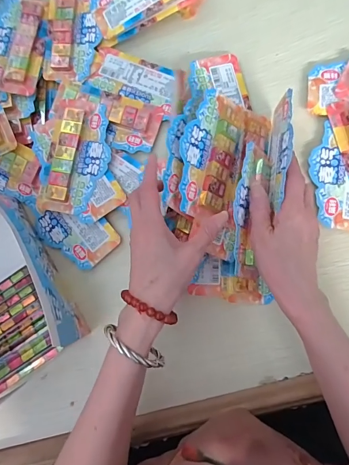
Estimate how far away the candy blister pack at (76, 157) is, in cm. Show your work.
Opposite edges: (68, 101), (77, 216)
Real size ≈ 14.5 cm
Size in pixels = √((77 - 68)² + (216 - 101)²) = 115 px
Focal length ≈ 330 px
Depth = focal length × real size / size in pixels = 330 × 14.5 / 115 = 41.6 cm
